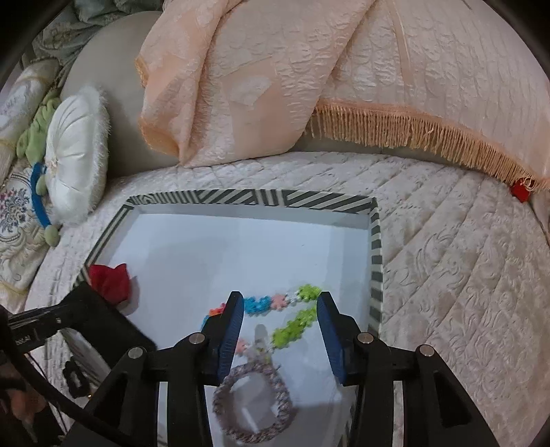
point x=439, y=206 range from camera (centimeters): 17.9
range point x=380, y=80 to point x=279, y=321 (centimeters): 26.6
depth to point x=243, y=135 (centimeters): 27.5
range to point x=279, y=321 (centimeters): 14.9
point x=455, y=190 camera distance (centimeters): 18.7
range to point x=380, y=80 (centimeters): 16.3
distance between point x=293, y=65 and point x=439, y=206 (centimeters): 22.7
